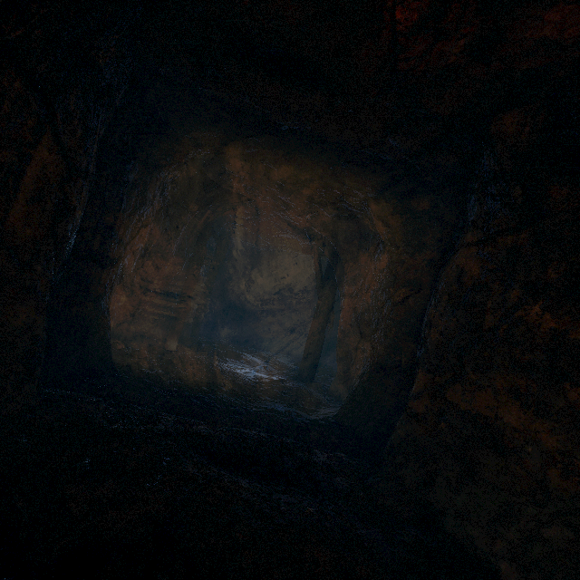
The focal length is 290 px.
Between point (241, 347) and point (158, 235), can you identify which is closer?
point (158, 235)

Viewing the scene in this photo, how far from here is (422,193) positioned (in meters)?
5.27

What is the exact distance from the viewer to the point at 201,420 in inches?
165

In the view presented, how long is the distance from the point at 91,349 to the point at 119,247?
173 cm

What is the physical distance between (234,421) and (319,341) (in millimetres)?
4837

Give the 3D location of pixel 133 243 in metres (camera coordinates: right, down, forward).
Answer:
(-3.06, -0.91, 5.68)

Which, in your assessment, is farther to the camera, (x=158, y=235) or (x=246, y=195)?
(x=246, y=195)

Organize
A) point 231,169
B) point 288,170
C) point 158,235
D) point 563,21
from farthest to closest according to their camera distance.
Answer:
point 158,235, point 231,169, point 288,170, point 563,21

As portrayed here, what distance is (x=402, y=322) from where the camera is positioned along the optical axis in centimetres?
484

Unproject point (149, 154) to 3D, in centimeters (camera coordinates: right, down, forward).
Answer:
(-250, -240, 514)

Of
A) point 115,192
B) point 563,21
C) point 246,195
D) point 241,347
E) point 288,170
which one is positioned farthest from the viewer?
point 241,347

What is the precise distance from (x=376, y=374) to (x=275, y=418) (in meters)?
1.84

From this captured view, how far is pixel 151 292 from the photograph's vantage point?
24.8 feet

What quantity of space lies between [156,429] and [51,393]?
1440 millimetres

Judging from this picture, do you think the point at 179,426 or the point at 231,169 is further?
the point at 231,169

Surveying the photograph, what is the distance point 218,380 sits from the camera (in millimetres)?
6102

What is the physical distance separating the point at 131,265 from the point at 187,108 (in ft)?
10.9

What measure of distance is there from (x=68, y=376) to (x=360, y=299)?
5.74m

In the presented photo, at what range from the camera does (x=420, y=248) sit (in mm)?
5102

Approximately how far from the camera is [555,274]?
2660 mm

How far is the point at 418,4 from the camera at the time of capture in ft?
8.06

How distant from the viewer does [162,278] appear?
7805 millimetres

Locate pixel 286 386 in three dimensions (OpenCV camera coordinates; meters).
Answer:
(-0.08, 2.30, 6.91)
